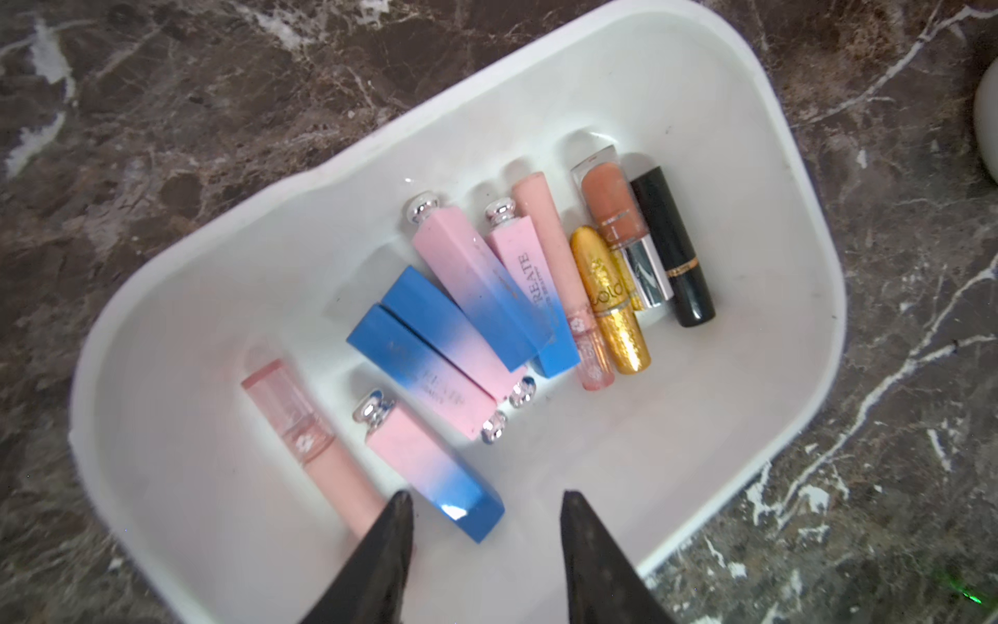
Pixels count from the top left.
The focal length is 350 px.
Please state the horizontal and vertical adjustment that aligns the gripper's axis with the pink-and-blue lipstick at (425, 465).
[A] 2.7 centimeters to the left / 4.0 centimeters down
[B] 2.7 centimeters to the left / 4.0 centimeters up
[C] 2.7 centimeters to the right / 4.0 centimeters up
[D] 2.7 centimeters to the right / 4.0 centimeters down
[A]
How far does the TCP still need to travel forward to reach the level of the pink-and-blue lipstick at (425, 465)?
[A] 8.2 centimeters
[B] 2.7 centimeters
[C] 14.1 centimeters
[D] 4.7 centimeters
[D]
